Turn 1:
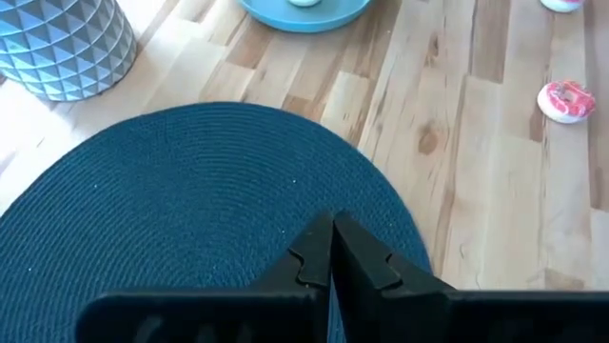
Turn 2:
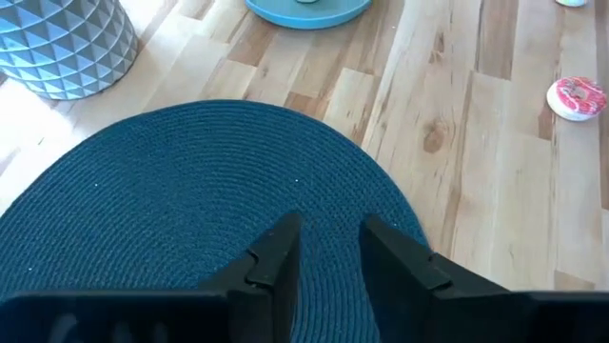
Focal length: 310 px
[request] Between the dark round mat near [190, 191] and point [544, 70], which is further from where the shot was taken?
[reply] Point [544, 70].
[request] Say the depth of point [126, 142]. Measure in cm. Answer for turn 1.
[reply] 30.5 cm.
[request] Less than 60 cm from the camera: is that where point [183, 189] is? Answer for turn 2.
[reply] Yes.
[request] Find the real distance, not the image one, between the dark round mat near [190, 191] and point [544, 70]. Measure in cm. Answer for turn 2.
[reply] 40.2 cm.
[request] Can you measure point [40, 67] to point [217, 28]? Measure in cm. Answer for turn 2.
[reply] 17.9 cm.
